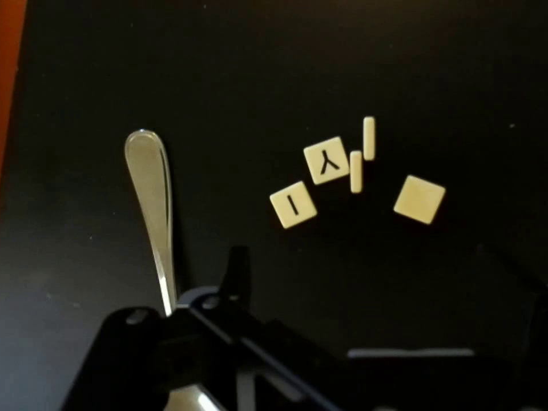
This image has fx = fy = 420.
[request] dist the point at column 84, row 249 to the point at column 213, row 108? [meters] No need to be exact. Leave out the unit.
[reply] 0.11
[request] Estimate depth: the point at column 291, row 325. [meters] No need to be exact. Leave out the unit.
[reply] 0.22
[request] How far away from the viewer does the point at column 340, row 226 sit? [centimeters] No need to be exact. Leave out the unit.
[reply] 21
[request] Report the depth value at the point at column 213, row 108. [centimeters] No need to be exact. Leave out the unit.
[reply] 21
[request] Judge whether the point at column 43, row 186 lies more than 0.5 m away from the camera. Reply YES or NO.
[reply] NO
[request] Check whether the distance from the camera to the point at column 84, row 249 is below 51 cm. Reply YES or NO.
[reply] YES
